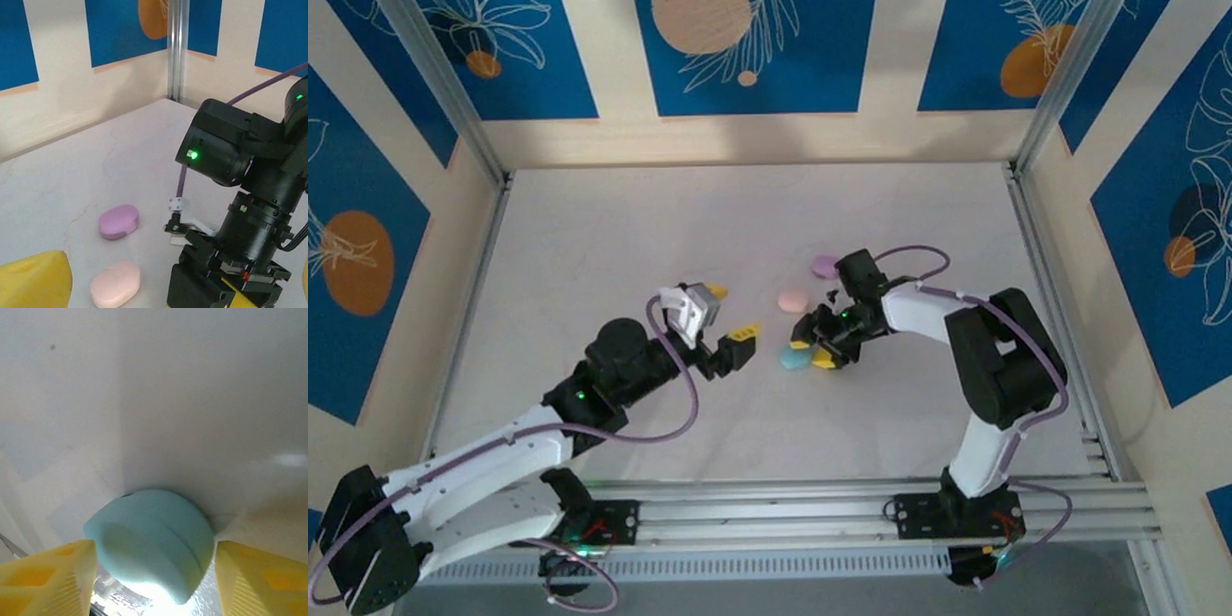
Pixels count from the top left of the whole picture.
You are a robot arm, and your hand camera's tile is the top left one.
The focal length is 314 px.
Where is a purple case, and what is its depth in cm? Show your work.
Pixel: (119, 222)
Edges: (99, 231), (138, 212)
Span in pixels = √((138 - 99)² + (231 - 212)²) = 43 px
Real span ≈ 5.9 cm
Distance = focal length · real span / span in pixels = 314 · 5.9 / 43 = 43.1 cm
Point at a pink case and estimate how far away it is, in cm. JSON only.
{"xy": [115, 284], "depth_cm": 35.3}
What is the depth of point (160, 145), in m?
0.661
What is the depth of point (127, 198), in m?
0.513
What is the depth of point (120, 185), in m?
0.543
